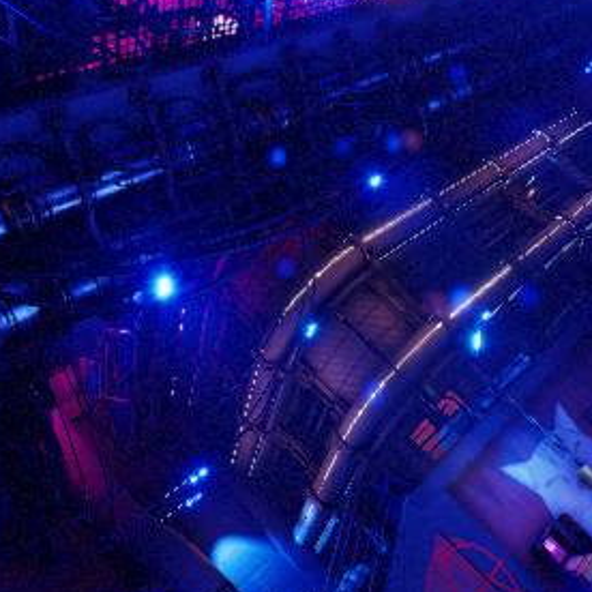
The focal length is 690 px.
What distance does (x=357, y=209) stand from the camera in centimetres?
3052

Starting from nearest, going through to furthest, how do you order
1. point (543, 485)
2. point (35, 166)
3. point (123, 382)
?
point (35, 166) → point (543, 485) → point (123, 382)

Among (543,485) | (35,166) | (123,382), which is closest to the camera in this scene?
(35,166)

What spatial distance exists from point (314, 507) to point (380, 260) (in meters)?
11.3

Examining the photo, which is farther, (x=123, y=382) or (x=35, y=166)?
(x=123, y=382)

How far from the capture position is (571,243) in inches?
1198

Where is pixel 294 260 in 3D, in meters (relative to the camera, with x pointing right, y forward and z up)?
(0.18, 28.25, 1.58)

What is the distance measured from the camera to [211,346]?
109ft

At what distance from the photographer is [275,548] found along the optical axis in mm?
34425

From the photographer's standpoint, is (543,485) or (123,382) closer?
(543,485)

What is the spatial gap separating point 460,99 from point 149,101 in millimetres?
9353

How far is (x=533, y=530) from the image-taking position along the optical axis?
15791 mm

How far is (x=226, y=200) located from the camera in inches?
535

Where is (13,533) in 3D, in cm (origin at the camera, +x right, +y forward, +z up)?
(-871, 2555, -740)

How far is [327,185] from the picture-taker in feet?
50.0

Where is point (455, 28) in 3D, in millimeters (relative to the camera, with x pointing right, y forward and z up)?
(4591, 18389, 7678)

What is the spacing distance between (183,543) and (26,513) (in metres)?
5.79

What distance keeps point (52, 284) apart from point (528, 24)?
50.9 feet

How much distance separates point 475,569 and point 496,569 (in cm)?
47

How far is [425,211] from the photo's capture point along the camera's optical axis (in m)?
29.4

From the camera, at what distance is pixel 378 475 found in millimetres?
28222

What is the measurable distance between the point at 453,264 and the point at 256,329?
879cm
